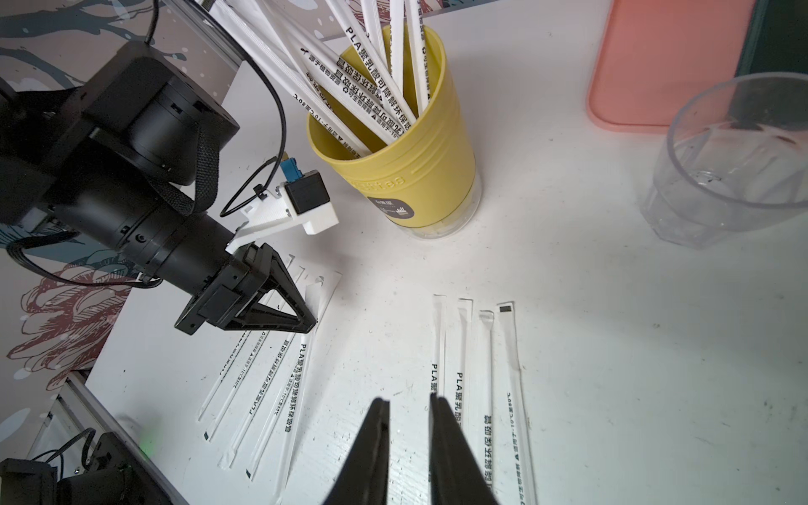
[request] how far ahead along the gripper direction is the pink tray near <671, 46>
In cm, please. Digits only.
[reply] 27.5
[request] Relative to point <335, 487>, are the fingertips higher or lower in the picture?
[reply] higher
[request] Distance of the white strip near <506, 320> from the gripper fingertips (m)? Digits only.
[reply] 0.195
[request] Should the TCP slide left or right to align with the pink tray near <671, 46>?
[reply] right
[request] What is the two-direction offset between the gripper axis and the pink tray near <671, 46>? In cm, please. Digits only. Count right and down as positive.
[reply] (26.2, -13.1)
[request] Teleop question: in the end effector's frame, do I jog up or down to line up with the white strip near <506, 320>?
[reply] down
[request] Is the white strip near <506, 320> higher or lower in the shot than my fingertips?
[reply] higher
